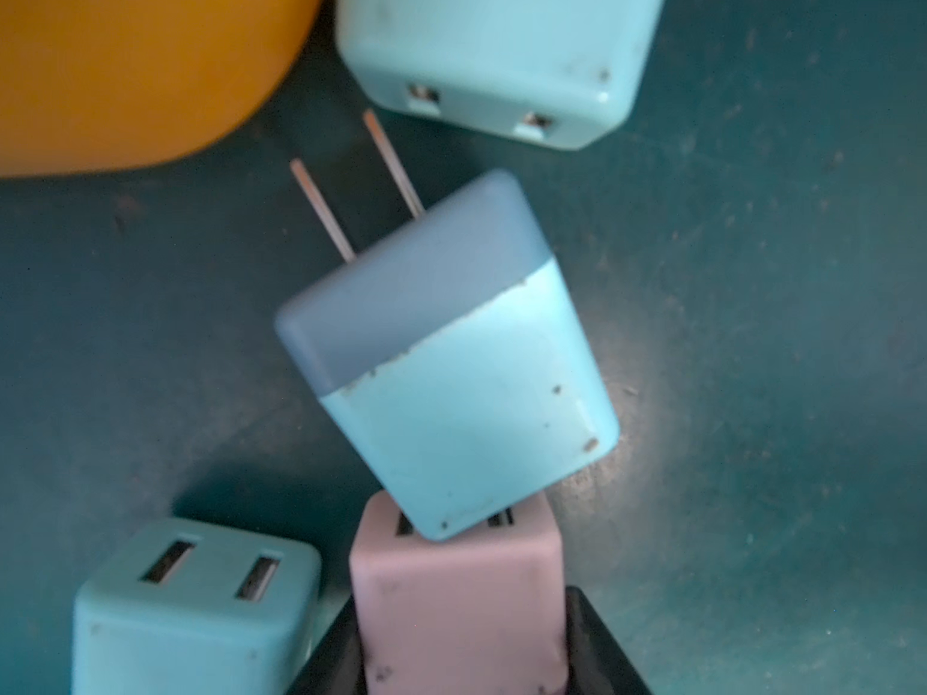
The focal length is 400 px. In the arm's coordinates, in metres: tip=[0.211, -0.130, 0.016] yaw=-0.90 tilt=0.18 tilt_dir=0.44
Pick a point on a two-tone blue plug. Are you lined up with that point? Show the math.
Two-tone blue plug: pixel (459, 380)
Spot straight below the gripper: (468, 588)
Error right in the picture ~ -0.003 m
Error up in the picture ~ 0.056 m
Picture right, in the arm's axes = (cos(yaw), sin(yaw)) = (cos(-0.90), sin(-0.90)) = (0.622, -0.783)
Picture up, in the arm's axes = (-sin(yaw), cos(yaw)) = (0.783, 0.622)
Move = error right * picture right + error up * picture up = -0.003 * (0.622, -0.783) + 0.056 * (0.783, 0.622) = (0.042, 0.037) m
New position = tip + move = (0.211, -0.130) + (0.042, 0.037) = (0.253, -0.093) m
Length of the move = sqrt(0.042**2 + 0.037**2) = 0.056 m
Lined up (within 0.02 m)? 0.056 >= 0.02, so no
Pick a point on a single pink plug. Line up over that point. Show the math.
Single pink plug: pixel (453, 597)
Spot straight below the gripper: (468, 588)
Error right in the picture ~ -0.004 m
Error up in the picture ~ 0.020 m, ignoring height (the point only appears below the landing spot because of the viewpoint)
Picture right, in the arm's axes = (cos(yaw), sin(yaw)) = (cos(-0.90), sin(-0.90)) = (0.622, -0.783)
Picture up, in the arm's axes = (-sin(yaw), cos(yaw)) = (0.783, 0.622)
Move = error right * picture right + error up * picture up = -0.004 * (0.622, -0.783) + 0.020 * (0.783, 0.622) = (0.013, 0.016) m
New position = tip + move = (0.211, -0.130) + (0.013, 0.016) = (0.224, -0.114) m
Length of the move = sqrt(0.013**2 + 0.016**2) = 0.021 m
Lined up already (within 0.02 m)? 0.021 >= 0.02, so no
